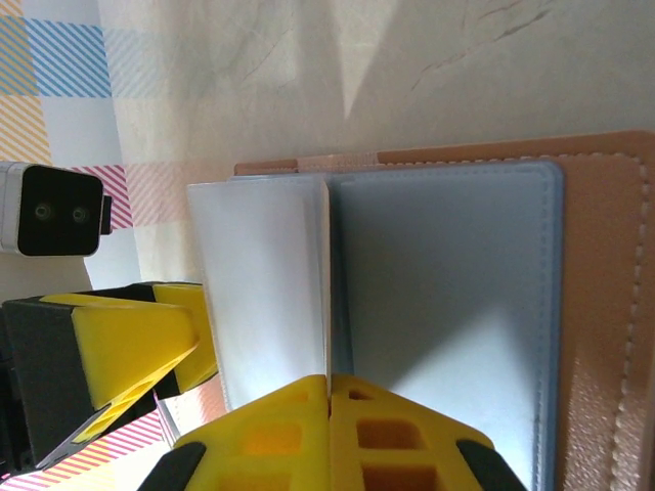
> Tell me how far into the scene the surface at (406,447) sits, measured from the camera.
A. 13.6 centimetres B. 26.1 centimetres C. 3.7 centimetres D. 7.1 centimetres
D.
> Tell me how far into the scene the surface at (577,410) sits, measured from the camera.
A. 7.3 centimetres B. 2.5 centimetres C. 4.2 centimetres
A.
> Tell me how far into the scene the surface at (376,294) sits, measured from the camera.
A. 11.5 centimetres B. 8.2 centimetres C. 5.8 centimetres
A.
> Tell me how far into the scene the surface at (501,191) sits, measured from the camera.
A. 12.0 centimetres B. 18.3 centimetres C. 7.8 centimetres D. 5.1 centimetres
C.
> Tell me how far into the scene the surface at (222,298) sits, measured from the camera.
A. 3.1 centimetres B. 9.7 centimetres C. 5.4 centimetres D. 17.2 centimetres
D.
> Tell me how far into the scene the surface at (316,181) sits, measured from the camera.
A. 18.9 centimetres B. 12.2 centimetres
B.
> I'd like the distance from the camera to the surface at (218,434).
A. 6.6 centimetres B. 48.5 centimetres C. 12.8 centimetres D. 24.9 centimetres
A.
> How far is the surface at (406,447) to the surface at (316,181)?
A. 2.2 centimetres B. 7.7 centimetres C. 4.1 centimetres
B.
